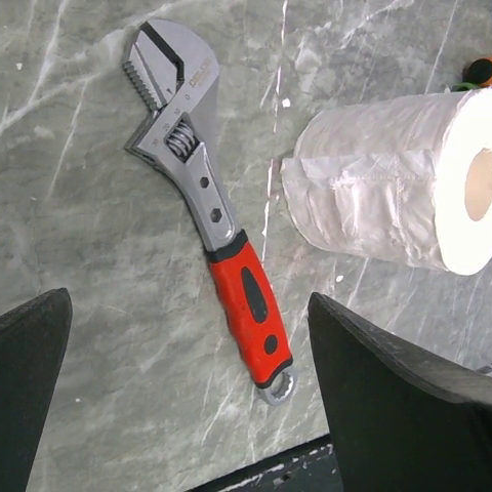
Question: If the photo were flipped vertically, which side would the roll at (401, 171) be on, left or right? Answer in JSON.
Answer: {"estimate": "right"}

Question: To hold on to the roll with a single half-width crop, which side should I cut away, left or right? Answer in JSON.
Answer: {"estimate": "left"}

